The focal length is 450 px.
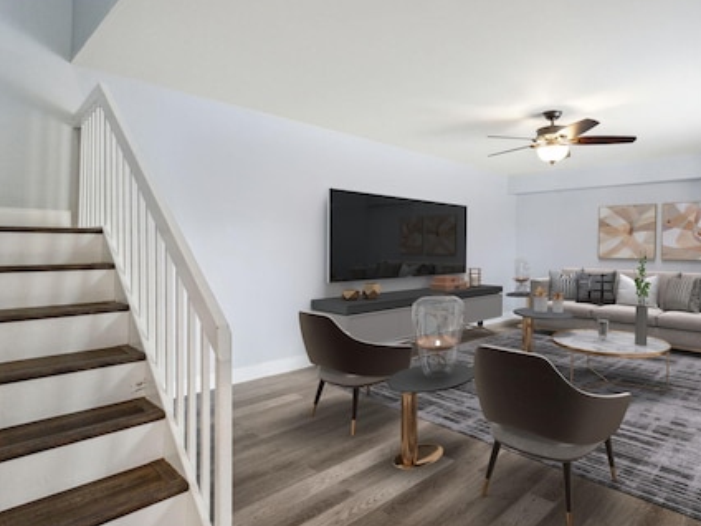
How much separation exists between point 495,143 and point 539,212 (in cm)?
249

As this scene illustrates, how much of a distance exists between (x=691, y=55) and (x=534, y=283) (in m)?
3.86

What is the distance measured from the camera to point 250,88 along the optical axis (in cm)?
359

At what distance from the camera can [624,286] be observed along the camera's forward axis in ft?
18.2

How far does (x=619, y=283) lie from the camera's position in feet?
18.4

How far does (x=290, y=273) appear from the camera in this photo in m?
4.45

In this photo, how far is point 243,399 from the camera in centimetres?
365

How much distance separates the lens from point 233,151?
4.06 metres

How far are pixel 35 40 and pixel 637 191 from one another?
6.72 metres

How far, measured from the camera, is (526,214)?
7.29 m

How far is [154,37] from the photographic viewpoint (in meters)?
2.82

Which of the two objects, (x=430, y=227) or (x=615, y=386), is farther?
(x=430, y=227)

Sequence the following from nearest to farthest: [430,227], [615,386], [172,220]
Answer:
[172,220], [615,386], [430,227]

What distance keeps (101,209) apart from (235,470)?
5.44ft

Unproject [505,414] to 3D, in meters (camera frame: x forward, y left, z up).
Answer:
(2.12, -0.75, -0.73)

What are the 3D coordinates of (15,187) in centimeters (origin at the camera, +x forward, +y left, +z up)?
(315, 214, 49)

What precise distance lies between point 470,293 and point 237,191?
126 inches

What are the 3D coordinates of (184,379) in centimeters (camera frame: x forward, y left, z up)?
(185, 64, -46)

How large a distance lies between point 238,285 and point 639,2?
136 inches

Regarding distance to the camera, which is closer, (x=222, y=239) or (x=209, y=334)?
(x=209, y=334)

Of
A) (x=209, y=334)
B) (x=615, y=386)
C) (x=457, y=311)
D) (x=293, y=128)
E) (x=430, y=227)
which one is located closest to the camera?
(x=209, y=334)

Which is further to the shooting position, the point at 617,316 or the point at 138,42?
the point at 617,316

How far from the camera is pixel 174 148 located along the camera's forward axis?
374 centimetres
